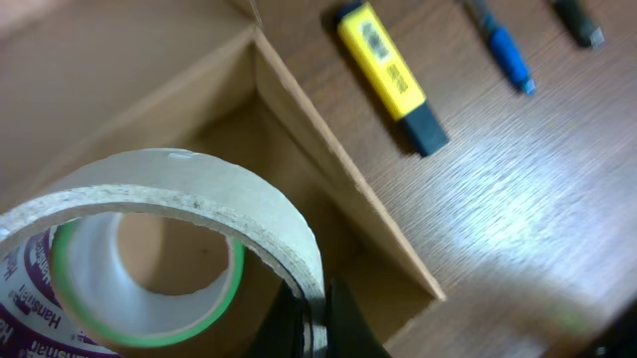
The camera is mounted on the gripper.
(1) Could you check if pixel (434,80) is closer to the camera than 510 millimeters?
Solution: yes
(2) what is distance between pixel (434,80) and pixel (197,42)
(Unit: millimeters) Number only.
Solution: 176
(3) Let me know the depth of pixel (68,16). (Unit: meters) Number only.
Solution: 0.189
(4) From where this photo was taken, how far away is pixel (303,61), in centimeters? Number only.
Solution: 22.3
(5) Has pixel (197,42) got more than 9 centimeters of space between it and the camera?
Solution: yes
